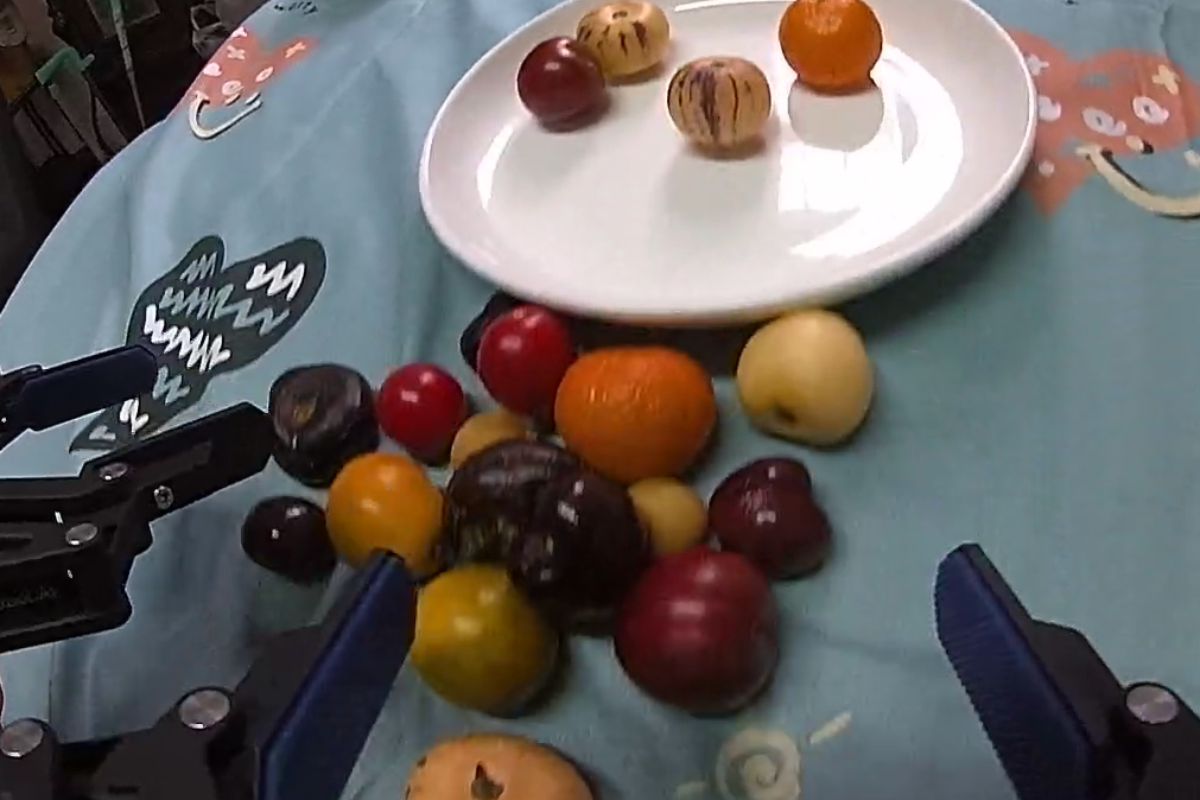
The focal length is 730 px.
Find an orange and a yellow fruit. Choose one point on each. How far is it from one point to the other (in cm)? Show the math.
Orange: pixel (633, 412), depth ≈ 19.5 cm
Yellow fruit: pixel (482, 642), depth ≈ 16.2 cm
Difference in the image plane ≈ 6.4 cm
Depth difference = 19.5 − 16.2 = 3.3 cm
Total distance = √(difference in the image plane² + depth difference²) = √(6.4² + 3.3²) = 7.2 cm
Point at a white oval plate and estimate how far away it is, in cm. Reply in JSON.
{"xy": [607, 218], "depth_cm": 28.4}
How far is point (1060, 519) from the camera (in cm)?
18.2
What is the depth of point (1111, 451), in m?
0.190
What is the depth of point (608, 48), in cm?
32.1
